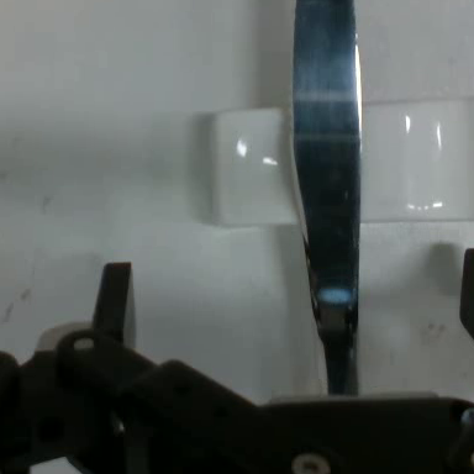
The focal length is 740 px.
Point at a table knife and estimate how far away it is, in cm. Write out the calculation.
Location: (327, 140)
Edges: (293, 143), (361, 143)
Apparent size = 361 - 293 = 68 px
Physical size ≈ 1.7 cm
Depth = focal length * physical size / apparent size = 740 * 1.7 / 68 = 18.5 cm
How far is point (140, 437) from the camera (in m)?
0.115
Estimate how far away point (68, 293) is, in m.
0.215
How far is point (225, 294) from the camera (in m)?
0.210
